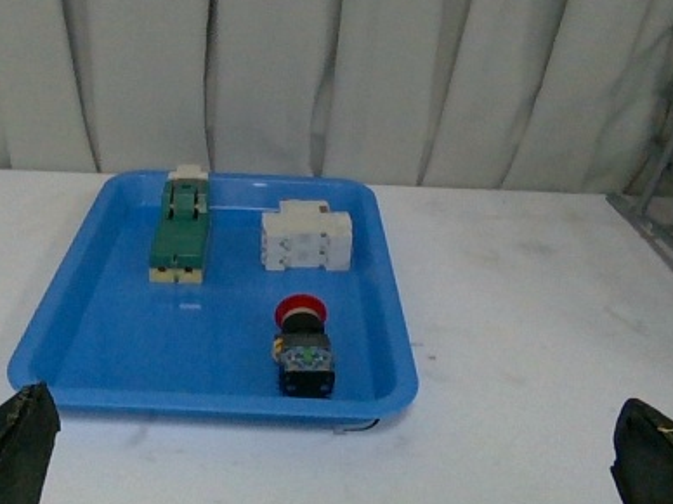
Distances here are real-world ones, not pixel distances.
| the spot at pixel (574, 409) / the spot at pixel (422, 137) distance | 33.1 cm |
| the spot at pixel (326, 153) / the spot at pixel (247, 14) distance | 16.6 cm |
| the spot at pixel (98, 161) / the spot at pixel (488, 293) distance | 42.1 cm |
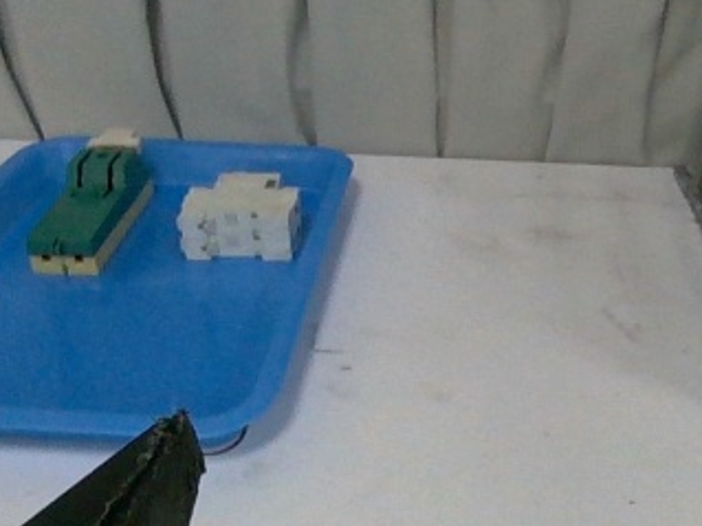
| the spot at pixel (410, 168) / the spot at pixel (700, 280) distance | 27.4 cm |
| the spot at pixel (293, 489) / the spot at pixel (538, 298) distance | 22.4 cm |
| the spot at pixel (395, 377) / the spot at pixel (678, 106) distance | 34.3 cm |
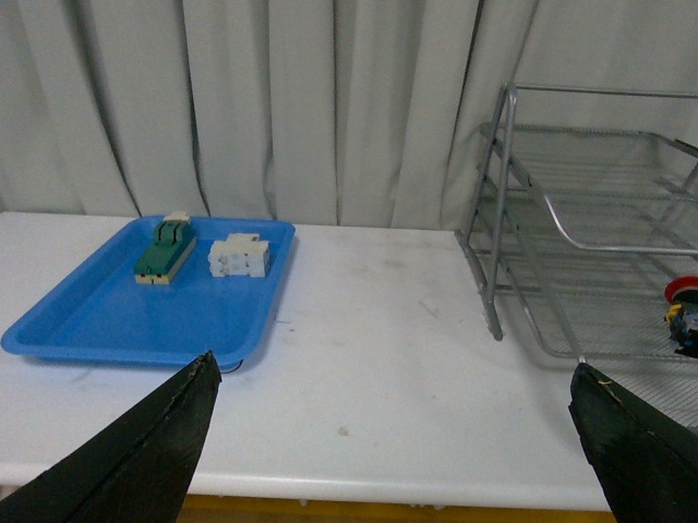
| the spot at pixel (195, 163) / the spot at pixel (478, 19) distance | 46.7 cm |
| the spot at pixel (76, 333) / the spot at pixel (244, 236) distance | 26.3 cm |
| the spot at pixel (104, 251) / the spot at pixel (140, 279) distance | 8.2 cm |
